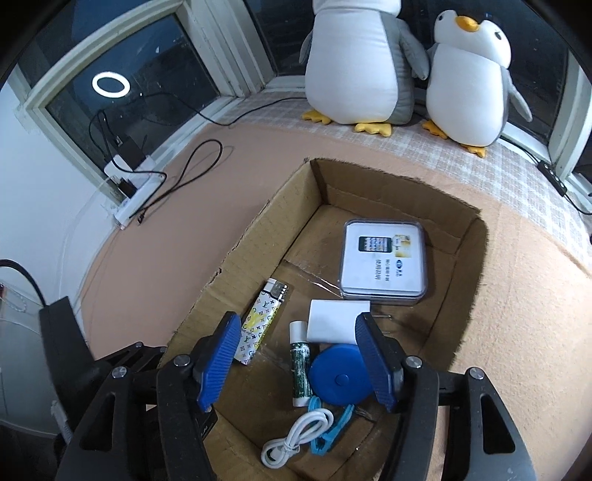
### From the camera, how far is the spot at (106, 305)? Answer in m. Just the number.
0.289

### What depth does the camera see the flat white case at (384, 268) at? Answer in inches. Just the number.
6.6

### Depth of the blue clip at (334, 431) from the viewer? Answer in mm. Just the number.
128

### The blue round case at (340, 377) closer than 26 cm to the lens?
yes

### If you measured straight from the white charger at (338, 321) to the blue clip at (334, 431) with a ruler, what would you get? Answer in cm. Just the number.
8.7

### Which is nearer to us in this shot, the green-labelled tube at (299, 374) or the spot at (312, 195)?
green-labelled tube at (299, 374)

